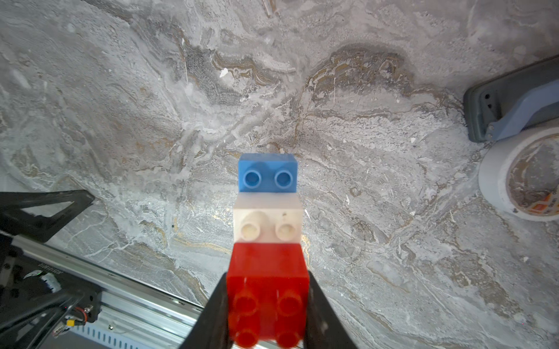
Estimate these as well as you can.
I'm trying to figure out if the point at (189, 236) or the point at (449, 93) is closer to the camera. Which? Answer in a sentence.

From the camera's viewpoint, the closer of the point at (189, 236) and the point at (449, 93) is the point at (449, 93).

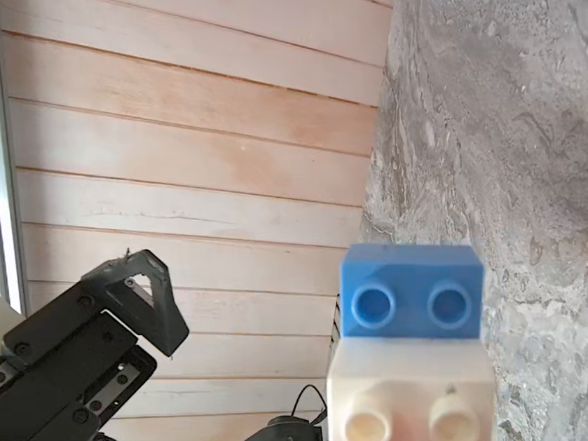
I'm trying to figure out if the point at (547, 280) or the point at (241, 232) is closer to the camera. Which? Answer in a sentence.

From the camera's viewpoint, the closer of the point at (547, 280) and the point at (241, 232) is the point at (547, 280).

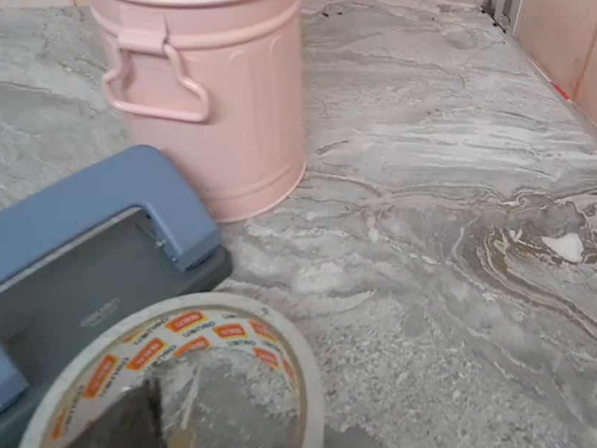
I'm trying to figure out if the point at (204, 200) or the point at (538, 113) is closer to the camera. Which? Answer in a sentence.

From the camera's viewpoint, the closer of the point at (204, 200) and the point at (538, 113) is the point at (204, 200).

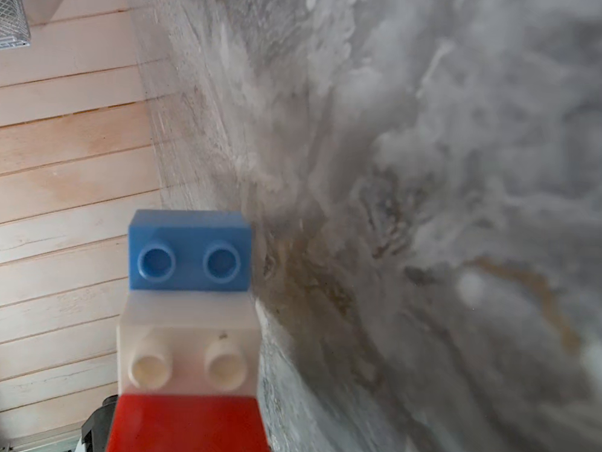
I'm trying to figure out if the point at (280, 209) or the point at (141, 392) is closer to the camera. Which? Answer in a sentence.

From the camera's viewpoint, the closer of the point at (280, 209) and the point at (141, 392) is the point at (141, 392).

